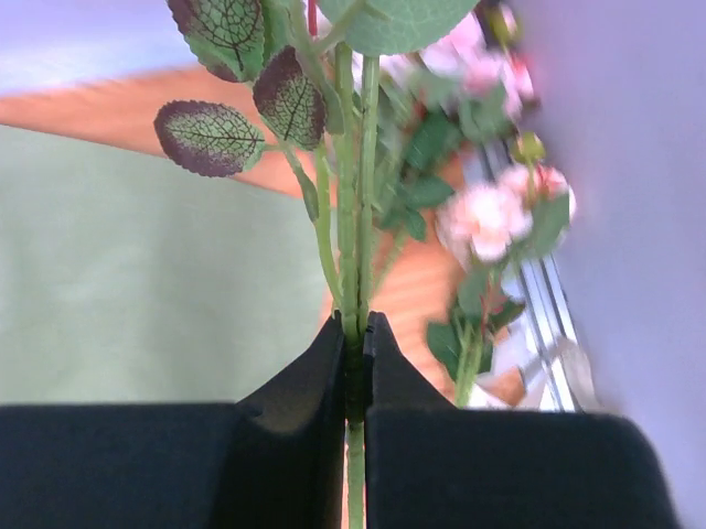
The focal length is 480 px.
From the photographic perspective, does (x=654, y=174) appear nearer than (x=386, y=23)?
No

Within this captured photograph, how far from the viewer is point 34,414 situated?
0.03 metres

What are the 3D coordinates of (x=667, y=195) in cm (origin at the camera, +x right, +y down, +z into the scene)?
(20.8, -4.5, 29.8)

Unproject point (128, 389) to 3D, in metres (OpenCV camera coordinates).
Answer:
(-0.172, 0.096, 0.374)

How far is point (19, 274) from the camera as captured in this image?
1.248 ft

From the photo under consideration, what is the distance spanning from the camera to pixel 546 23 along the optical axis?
0.37 m

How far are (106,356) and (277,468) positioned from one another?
38.0 centimetres

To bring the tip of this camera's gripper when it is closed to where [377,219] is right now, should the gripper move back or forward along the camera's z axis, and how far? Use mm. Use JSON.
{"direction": "forward", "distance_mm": 251}

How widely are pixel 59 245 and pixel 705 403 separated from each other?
0.49 m

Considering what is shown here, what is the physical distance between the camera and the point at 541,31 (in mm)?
382

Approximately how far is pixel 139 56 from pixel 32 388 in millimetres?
284

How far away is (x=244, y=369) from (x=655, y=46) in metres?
0.36

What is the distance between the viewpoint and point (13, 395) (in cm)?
36.7

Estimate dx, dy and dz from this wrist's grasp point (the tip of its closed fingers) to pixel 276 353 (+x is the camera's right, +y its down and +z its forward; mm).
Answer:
(-64, 53, 237)

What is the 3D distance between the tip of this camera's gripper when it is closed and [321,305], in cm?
24.8

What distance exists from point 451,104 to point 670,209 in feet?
0.59

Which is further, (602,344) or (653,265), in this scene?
(602,344)

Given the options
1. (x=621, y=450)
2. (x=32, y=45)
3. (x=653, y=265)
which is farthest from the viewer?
(x=32, y=45)

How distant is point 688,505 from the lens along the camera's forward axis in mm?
354

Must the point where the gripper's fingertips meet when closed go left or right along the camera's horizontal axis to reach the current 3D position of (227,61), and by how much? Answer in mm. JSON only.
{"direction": "left", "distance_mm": 31}

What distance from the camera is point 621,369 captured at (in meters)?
0.39

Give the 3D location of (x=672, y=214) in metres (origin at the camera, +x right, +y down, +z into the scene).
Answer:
(0.210, -0.033, 0.298)

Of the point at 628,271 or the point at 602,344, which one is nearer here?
the point at 628,271

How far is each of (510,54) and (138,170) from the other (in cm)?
34.2

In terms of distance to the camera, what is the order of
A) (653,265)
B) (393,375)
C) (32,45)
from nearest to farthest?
(393,375), (653,265), (32,45)

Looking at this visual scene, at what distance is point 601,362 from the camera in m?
0.42

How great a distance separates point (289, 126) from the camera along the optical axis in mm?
115
